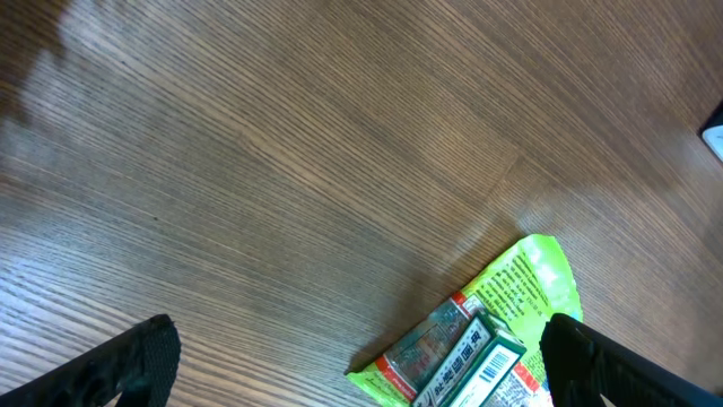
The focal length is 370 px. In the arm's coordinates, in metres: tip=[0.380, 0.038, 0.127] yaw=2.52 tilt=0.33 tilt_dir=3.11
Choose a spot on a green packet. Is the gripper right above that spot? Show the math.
Green packet: pixel (525, 287)
Going straight down, the gripper lands at: (298, 198)
Error right in the image ≈ 0.161 m
Error up in the image ≈ -0.073 m
Image right, in the arm's axes = (cos(yaw), sin(yaw)) = (cos(2.52), sin(2.52)) = (-0.813, 0.582)
Image up, in the arm's axes = (-sin(yaw), cos(yaw)) = (-0.582, -0.813)
Move = error right × image right + error up × image up = 0.161 × (-0.813, 0.582) + (-0.073) × (-0.582, -0.813) = (-0.088, 0.153) m
New position = tip + move = (0.380, 0.038) + (-0.088, 0.153) = (0.292, 0.191) m
Distance to move = √((-0.088)² + 0.153²) = 0.177 m
Lined up (within 0.02 m)? 0.177 ≥ 0.02, so no
